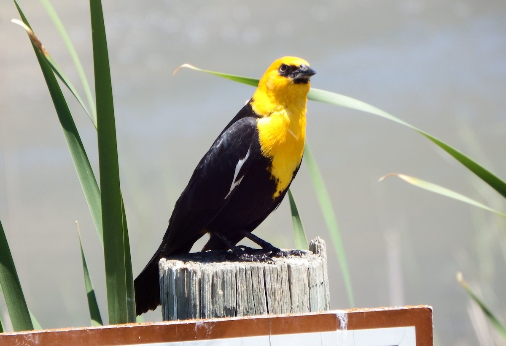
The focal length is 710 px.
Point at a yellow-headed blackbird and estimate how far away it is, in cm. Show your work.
Position in the image: (240, 176)
Edges: (138, 314), (310, 68)
Size in the image = √((310 − 138)² + (314 − 68)²) = 300 px
Physical size ≈ 23.7 cm
Depth = focal length × physical size / size in the image = 710 × 23.7 / 300 = 56.1 cm
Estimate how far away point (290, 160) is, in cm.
55.8
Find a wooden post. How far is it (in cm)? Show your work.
Position in the image: (243, 284)
Edges: (160, 289), (327, 280)
Size in the image = √((327 − 160)² + (289 − 280)²) = 167 px
Physical size ≈ 11.1 cm
Depth = focal length × physical size / size in the image = 710 × 11.1 / 167 = 47.2 cm
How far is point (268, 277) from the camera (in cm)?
47.1
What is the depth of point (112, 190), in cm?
44.3
